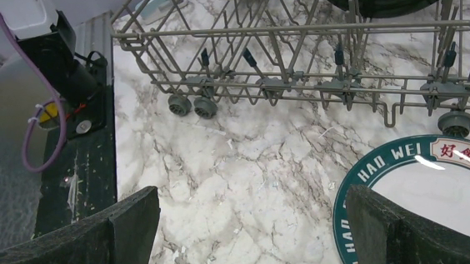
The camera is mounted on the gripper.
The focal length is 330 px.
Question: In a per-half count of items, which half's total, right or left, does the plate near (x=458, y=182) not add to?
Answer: Left.

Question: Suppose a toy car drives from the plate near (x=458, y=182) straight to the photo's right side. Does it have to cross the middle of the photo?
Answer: No.

